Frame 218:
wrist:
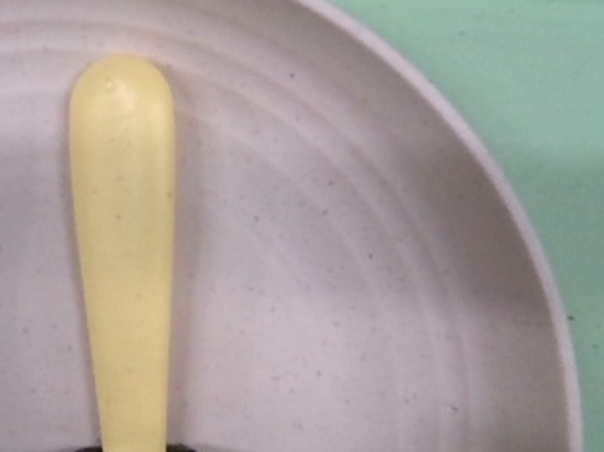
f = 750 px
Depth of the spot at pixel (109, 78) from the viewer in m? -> 0.13 m
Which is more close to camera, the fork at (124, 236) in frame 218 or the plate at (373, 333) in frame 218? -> the fork
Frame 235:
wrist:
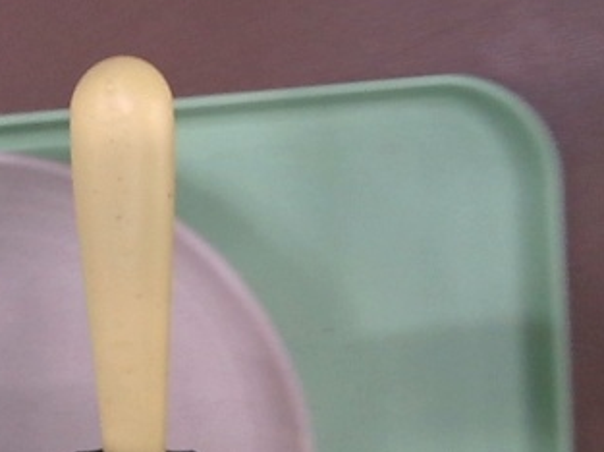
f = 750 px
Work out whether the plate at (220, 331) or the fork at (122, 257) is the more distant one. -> the plate
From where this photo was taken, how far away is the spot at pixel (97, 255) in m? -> 0.12 m
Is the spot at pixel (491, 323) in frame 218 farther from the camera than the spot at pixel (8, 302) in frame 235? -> no
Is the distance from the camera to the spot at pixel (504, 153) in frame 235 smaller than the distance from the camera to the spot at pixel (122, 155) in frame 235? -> no
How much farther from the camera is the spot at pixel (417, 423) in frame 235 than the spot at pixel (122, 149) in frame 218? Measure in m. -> 0.12 m
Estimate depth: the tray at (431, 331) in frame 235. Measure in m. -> 0.25 m
